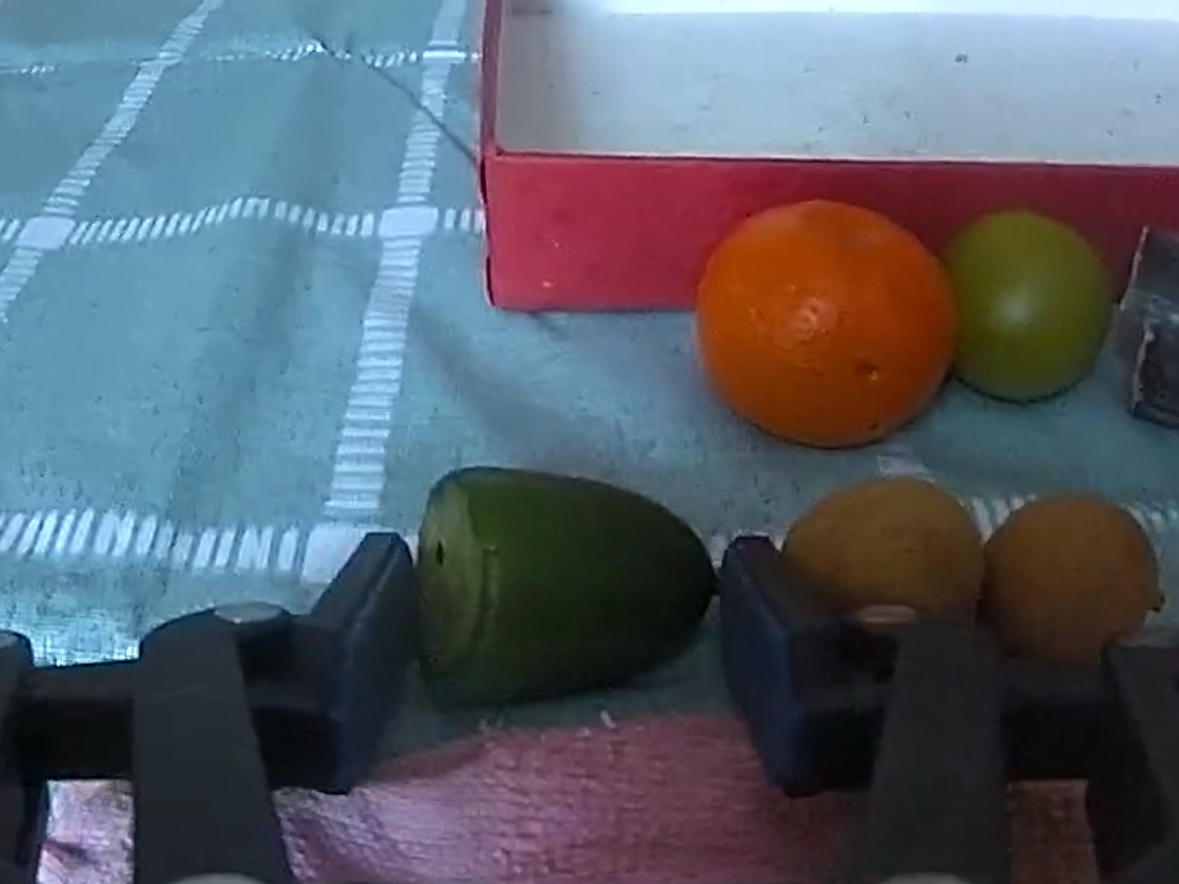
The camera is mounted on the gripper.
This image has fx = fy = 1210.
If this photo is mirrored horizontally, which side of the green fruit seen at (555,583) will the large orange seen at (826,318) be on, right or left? Left.
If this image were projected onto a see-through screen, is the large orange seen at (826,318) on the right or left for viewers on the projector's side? Right.
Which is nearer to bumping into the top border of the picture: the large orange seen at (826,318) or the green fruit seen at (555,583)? The large orange.
